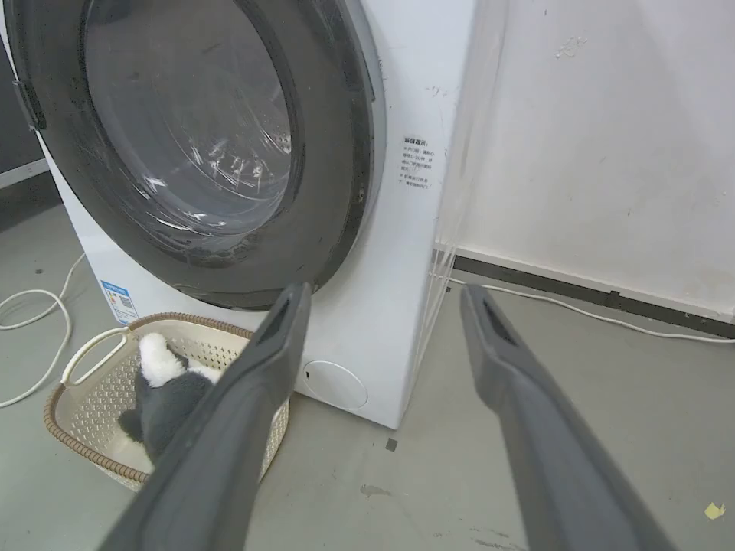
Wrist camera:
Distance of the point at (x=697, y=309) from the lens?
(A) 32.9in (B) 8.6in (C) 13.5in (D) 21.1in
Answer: A
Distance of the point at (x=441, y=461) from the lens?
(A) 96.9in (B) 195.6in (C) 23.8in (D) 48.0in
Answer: C
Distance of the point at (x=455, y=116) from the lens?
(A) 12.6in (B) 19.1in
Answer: A
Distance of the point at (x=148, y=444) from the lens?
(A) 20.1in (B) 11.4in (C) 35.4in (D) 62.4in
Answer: A
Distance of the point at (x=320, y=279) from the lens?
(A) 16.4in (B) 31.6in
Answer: A
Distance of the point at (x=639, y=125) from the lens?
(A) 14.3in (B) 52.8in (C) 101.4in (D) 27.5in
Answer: D
